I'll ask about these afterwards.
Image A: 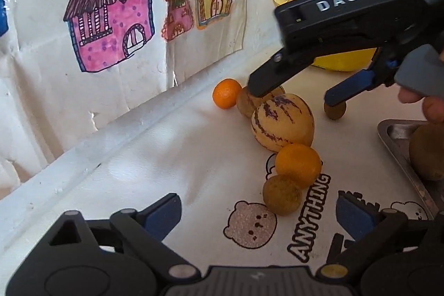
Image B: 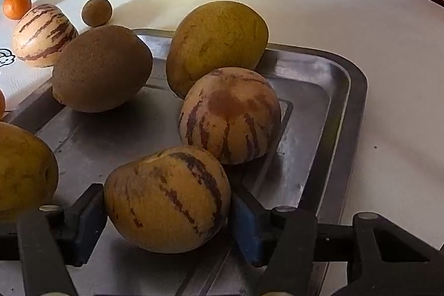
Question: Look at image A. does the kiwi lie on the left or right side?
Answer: right

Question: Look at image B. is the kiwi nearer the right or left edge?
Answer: left

